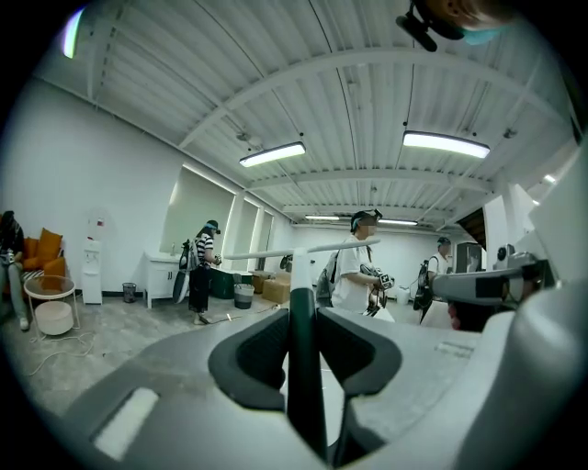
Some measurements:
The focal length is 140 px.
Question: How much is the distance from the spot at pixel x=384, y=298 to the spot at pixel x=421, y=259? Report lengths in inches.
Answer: They're about 128.3 inches apart.

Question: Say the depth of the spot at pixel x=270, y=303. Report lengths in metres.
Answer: I'd say 2.832 metres.

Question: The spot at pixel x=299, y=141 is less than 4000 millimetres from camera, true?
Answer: Yes

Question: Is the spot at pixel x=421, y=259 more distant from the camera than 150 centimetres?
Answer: Yes

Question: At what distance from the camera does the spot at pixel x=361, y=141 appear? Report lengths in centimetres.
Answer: Maybe 160.4 centimetres.

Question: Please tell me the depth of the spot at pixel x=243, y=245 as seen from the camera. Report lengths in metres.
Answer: 3.714 metres.

